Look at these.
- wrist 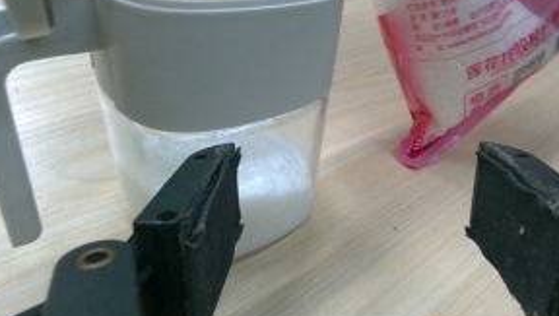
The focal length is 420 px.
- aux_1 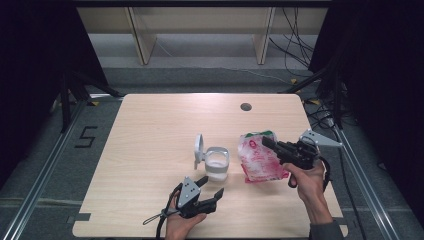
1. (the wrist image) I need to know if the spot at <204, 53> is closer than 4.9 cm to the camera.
no
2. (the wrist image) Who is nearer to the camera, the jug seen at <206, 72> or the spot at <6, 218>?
the jug seen at <206, 72>
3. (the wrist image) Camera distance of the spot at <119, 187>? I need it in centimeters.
approx. 19.7 cm
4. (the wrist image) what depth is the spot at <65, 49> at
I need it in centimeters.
approx. 11.3 cm
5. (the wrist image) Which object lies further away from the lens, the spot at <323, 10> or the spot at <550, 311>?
the spot at <323, 10>
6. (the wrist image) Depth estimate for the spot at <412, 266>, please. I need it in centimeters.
approx. 17.1 cm
